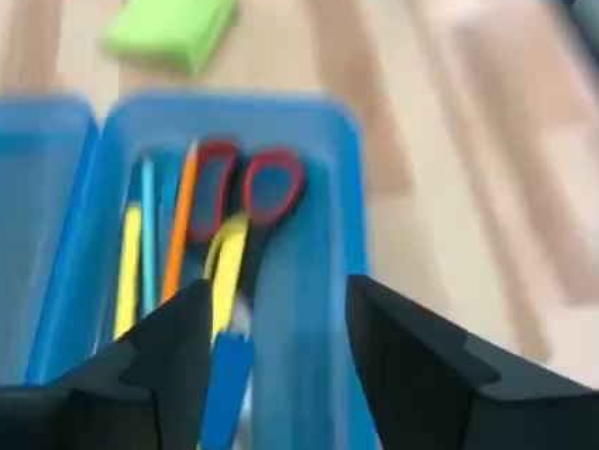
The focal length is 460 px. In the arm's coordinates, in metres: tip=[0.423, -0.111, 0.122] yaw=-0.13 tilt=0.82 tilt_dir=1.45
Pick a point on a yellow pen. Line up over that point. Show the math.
Yellow pen: pixel (126, 299)
Going straight down, the gripper lands at: (259, 375)
Gap right in the image: about -0.067 m
Gap up in the image: about 0.036 m
Image right, in the arm's axes = (cos(yaw), sin(yaw)) = (cos(-0.13), sin(-0.13)) = (0.992, -0.130)
Image up, in the arm's axes = (-sin(yaw), cos(yaw)) = (0.130, 0.992)
Move = gap right * image right + gap up * image up = -0.067 * (0.992, -0.130) + 0.036 * (0.130, 0.992) = (-0.062, 0.044) m
Goal = tip + move = (0.423, -0.111) + (-0.062, 0.044) = (0.361, -0.067) m
Length of the move = sqrt((-0.062)^2 + 0.044^2) = 0.076 m
Lined up before moving (within 0.02 m)? 0.076 >= 0.02, so no
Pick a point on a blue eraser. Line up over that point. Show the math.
Blue eraser: pixel (233, 347)
Going straight down, the gripper lands at: (259, 375)
Gap right in the image: about -0.013 m
Gap up in the image: about 0.011 m
Image right, in the arm's axes = (cos(yaw), sin(yaw)) = (cos(-0.13), sin(-0.13)) = (0.992, -0.130)
Image up, in the arm's axes = (-sin(yaw), cos(yaw)) = (0.130, 0.992)
Move = gap right * image right + gap up * image up = -0.013 * (0.992, -0.130) + 0.011 * (0.130, 0.992) = (-0.011, 0.013) m
Goal = tip + move = (0.423, -0.111) + (-0.011, 0.013) = (0.412, -0.098) m
Length of the move = sqrt((-0.011)^2 + 0.013^2) = 0.017 m
Lined up before moving (within 0.02 m)? 0.017 < 0.02, so yes
